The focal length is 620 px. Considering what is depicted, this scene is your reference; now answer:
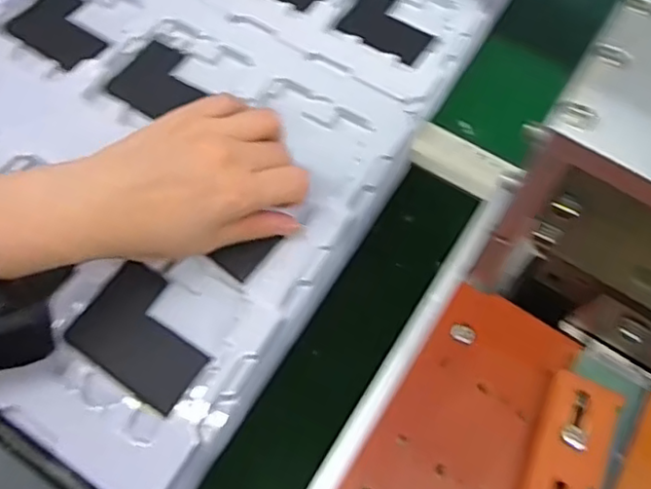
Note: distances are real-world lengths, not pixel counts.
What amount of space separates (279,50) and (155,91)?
0.310ft

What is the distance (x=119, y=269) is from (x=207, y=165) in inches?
3.74

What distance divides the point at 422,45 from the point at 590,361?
0.284m

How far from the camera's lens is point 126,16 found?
452mm

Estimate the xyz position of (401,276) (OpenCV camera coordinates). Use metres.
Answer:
(0.054, 0.020, 0.441)

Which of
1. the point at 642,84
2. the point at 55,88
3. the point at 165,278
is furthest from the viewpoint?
the point at 55,88

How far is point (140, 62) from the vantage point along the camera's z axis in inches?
17.23

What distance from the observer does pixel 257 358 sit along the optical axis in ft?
1.160

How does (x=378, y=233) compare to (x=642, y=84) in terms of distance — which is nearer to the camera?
(x=642, y=84)

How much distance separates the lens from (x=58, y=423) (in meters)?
0.339

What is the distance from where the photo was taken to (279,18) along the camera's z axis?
0.477 metres

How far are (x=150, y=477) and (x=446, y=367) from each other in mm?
155

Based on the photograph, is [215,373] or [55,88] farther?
[55,88]

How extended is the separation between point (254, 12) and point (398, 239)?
212 millimetres

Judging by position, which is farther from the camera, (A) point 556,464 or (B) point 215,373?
(B) point 215,373

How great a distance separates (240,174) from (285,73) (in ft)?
0.435

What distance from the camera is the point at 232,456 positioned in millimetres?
395

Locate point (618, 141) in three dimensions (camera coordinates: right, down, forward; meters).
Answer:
(0.096, -0.034, 0.195)

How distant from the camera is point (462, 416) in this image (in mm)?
295

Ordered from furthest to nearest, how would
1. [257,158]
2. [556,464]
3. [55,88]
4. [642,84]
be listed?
1. [55,88]
2. [257,158]
3. [556,464]
4. [642,84]

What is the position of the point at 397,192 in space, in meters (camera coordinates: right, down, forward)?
(0.055, -0.041, 0.466)

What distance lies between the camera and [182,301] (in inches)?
14.59

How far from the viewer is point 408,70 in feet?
1.514
